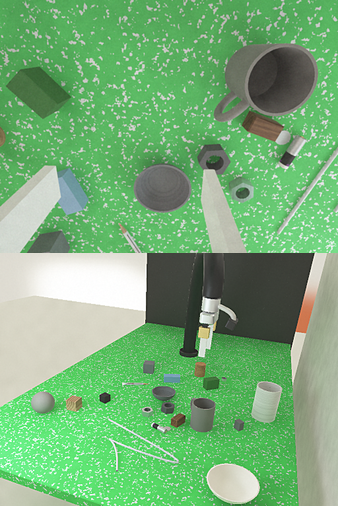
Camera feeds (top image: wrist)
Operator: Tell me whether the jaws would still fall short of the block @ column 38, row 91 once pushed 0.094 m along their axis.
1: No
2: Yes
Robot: 2
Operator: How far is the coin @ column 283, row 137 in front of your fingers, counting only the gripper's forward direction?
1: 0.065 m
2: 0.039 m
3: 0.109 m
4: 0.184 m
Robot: 4
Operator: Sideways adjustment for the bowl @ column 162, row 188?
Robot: Right: 0.010 m
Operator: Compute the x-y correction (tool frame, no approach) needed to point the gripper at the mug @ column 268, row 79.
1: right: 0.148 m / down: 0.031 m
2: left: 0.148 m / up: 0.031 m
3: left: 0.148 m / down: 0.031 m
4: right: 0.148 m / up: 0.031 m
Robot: 4
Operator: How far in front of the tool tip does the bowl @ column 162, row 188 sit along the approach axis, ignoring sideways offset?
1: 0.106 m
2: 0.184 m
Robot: 2
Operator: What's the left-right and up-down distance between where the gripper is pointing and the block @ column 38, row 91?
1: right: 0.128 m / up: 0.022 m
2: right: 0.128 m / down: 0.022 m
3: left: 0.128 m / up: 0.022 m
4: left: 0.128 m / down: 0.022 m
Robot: 3
